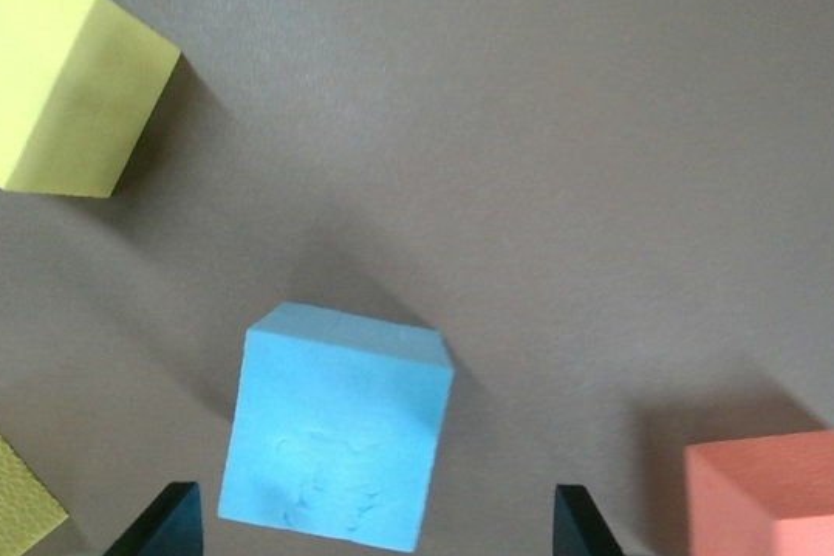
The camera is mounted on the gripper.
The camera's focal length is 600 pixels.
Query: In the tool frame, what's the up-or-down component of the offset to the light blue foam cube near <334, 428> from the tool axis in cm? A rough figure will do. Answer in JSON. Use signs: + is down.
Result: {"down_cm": -2}
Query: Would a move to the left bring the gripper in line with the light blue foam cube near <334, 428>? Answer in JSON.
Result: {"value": true}
